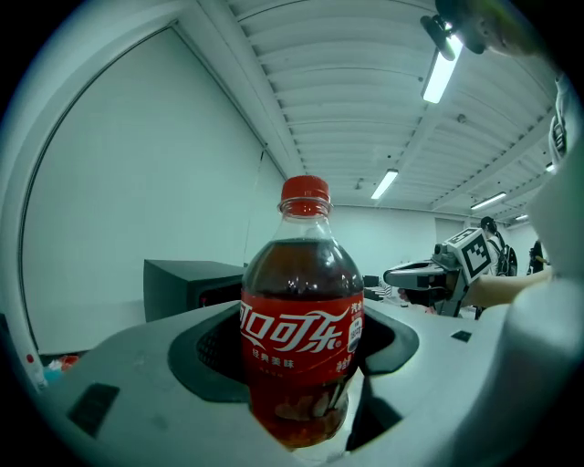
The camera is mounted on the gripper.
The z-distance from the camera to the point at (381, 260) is 3255 millimeters.
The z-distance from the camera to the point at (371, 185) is 2773 millimeters.
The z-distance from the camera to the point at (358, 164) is 2188 millimeters.
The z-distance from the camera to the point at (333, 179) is 2816 millimeters.
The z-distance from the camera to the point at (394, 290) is 2621 millimeters.
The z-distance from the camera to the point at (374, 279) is 3151 millimeters.
